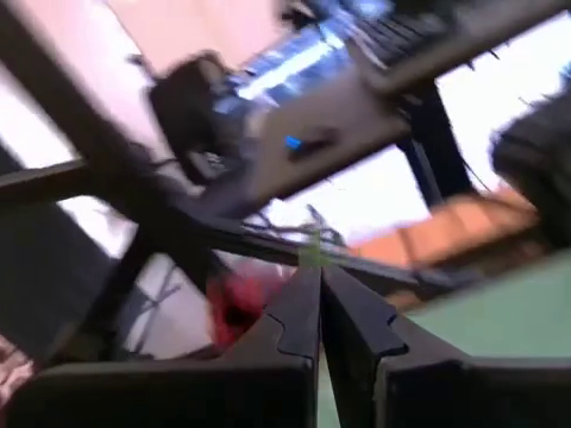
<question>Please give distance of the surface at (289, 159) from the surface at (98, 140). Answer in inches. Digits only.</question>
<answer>21.5</answer>
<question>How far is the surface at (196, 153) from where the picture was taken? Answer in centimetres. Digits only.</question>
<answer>208.9</answer>
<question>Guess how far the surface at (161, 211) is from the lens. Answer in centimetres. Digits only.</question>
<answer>37.0</answer>
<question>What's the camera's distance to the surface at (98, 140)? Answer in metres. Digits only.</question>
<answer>0.336</answer>
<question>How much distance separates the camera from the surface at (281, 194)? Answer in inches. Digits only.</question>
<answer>31.1</answer>
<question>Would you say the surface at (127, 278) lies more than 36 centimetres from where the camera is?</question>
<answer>Yes.</answer>
